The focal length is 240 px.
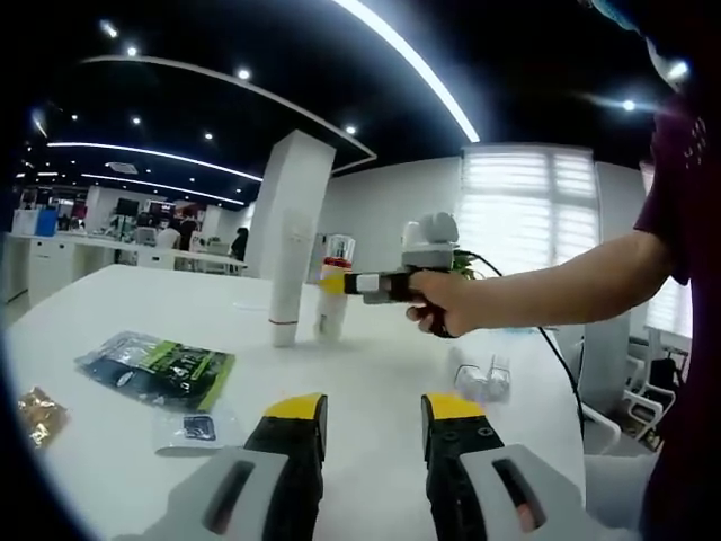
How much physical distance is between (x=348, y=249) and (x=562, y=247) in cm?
242.4

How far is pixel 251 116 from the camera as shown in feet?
8.063

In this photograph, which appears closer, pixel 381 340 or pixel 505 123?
pixel 381 340

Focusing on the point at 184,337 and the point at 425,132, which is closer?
the point at 184,337

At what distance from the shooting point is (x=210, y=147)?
10.128ft

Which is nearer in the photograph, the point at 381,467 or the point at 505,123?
the point at 381,467

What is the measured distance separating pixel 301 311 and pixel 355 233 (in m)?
2.986

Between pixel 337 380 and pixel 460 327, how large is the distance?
0.510ft

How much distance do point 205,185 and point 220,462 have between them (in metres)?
6.302

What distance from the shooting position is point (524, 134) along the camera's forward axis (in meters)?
1.967

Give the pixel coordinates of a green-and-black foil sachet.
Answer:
(158,367)

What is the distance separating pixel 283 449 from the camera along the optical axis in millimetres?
62

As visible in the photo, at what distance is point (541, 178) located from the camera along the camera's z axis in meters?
1.918

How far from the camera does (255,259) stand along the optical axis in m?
2.547

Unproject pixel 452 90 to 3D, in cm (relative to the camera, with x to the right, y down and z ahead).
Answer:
(72.4, -171.0, 149.7)

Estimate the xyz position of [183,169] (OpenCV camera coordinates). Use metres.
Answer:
(-4.202, -2.561, 3.622)

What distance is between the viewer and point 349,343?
14.71 inches

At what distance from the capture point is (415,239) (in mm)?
313
